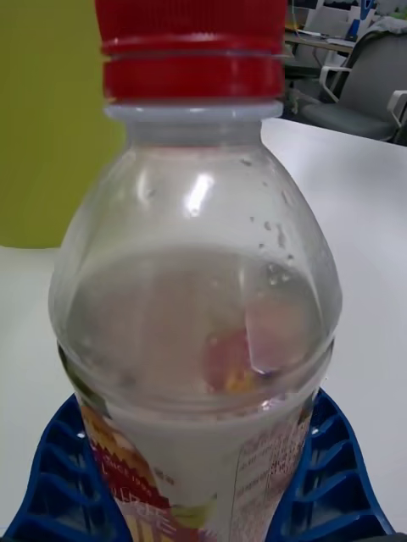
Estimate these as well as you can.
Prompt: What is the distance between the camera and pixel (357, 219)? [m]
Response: 0.409 meters, roughly.

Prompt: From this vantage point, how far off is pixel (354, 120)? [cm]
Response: Around 214.9 centimeters.

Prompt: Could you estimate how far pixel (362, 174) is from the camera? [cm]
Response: I'd say 51.7 centimeters.

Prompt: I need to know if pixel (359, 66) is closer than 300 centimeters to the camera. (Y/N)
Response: Y

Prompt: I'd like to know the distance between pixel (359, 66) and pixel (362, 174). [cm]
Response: That's roughly 208.7 centimeters.

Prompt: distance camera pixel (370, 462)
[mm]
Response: The camera is 196 millimeters from pixel (370, 462).

